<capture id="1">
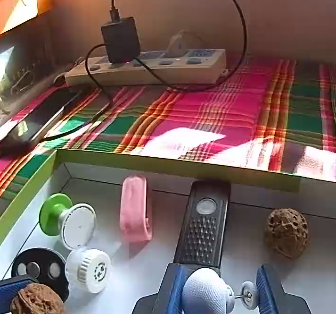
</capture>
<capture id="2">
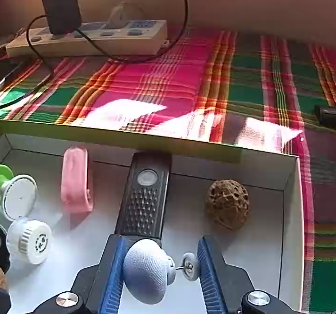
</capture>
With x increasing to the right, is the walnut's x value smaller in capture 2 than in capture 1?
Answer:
yes
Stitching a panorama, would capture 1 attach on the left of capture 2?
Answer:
yes
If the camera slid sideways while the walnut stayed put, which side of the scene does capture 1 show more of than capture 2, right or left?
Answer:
left
